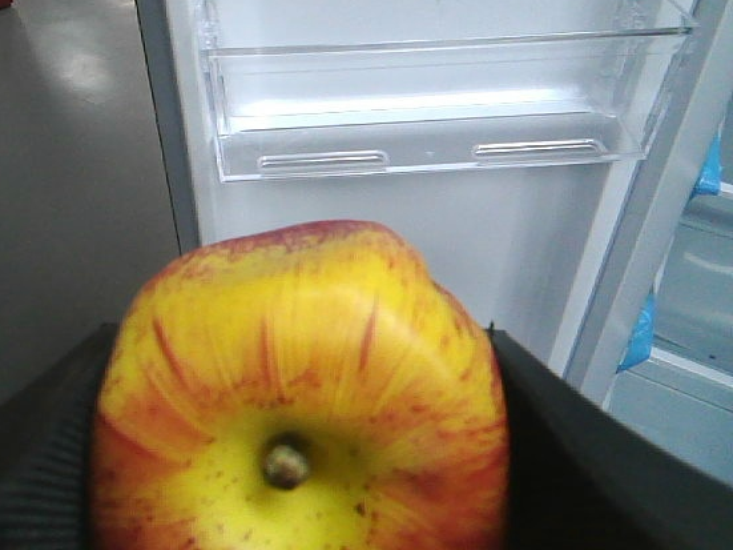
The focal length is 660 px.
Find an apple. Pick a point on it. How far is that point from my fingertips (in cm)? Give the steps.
Where the fingertips would meet: pixel (308, 373), depth ≈ 12.0 cm
Apple: pixel (299, 397), depth ≈ 8.9 cm
Forward = object depth - fingertip depth = 8.9 - 12.0 = -3.1 cm
Right of the fingertips ≈ -0.1 cm
Down from the fingertips ≈ -0.5 cm
Straight-line distance = √(forward² + right² + down²) = √((-3.1)² + (-0.1)² + (-0.5)²) = 3.1 cm
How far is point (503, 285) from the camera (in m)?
0.630
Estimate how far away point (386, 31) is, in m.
0.452
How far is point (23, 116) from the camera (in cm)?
281.8
